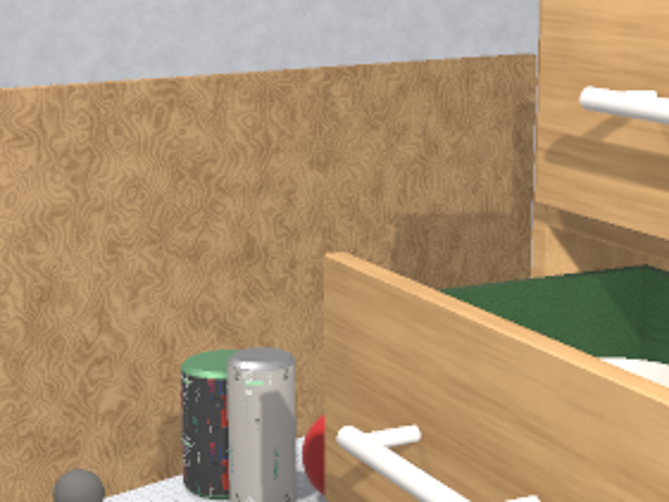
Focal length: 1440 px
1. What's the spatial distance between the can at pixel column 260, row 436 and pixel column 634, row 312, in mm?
394 mm.
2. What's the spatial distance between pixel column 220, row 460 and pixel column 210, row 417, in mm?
37 mm.
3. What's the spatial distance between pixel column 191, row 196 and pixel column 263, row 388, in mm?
497 mm.
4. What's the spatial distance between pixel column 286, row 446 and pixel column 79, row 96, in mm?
496 mm.
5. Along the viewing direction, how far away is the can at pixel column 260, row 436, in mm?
1116 mm.
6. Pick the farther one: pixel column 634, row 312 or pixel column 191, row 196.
Pixel column 191, row 196.
